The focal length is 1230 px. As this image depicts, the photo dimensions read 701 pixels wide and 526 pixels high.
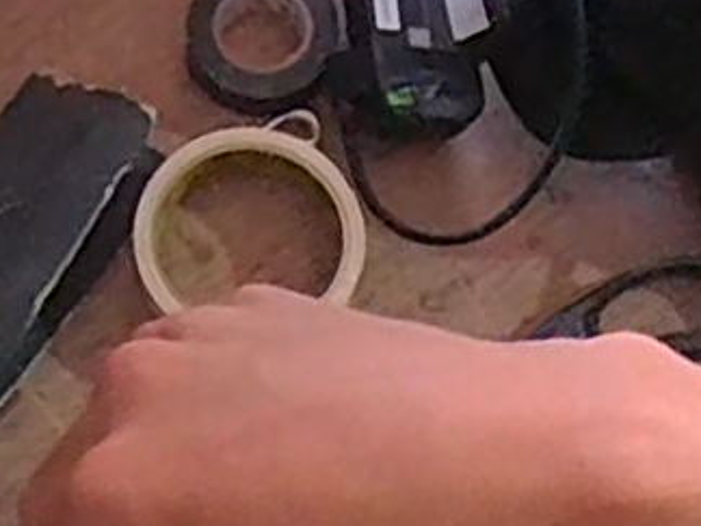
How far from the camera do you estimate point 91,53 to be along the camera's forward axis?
1.828 ft

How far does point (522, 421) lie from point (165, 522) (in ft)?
0.230

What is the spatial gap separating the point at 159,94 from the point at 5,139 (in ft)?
0.239

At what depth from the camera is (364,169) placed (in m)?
0.526

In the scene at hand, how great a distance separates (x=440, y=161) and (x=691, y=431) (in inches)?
12.73

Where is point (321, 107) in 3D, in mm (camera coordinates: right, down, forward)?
(-13, -65, 531)

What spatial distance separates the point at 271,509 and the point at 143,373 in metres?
0.042

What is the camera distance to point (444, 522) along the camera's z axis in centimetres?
22.6

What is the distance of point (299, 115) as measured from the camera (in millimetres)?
539

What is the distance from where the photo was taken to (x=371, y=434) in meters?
0.233

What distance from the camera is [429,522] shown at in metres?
0.226

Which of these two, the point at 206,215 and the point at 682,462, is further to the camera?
the point at 206,215

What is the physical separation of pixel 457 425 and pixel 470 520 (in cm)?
1.8

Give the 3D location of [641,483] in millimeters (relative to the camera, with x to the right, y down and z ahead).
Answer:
(53, 40, 227)

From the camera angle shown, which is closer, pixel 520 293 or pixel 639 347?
pixel 639 347

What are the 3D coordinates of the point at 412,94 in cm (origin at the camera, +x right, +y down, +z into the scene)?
(2.5, -6.8, 51.7)

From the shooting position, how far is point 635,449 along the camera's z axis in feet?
0.751

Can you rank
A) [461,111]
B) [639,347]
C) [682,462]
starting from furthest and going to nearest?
[461,111] > [639,347] > [682,462]

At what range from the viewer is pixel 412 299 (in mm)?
533

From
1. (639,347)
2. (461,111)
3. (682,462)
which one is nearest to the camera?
(682,462)

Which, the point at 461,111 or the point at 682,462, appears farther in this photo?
the point at 461,111

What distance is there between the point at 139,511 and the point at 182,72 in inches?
14.04

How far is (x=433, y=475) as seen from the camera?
0.228 meters
